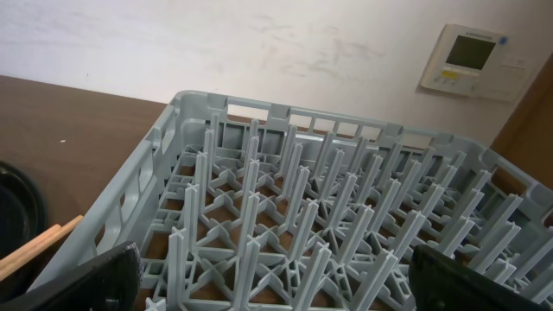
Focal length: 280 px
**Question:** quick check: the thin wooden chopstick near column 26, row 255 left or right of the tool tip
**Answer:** Should be left.

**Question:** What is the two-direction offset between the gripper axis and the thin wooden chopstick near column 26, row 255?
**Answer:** Go 20.5 centimeters left and 10.0 centimeters down.

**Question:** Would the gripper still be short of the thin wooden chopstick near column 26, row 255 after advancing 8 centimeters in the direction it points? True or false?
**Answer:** True.

